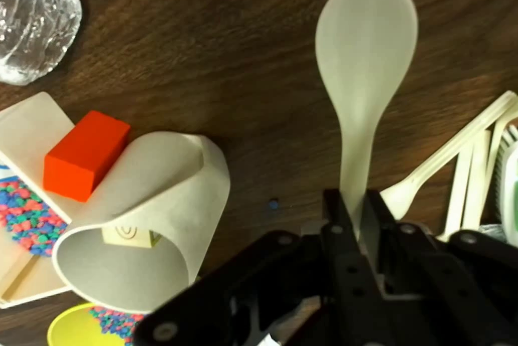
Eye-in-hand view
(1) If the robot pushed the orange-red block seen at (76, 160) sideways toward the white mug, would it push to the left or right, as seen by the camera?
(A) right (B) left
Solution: A
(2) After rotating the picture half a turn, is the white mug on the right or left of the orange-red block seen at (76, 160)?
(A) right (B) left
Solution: B
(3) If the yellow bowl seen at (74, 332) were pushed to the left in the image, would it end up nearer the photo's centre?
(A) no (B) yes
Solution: A
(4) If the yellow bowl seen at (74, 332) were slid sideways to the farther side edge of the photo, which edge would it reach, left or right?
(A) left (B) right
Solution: B
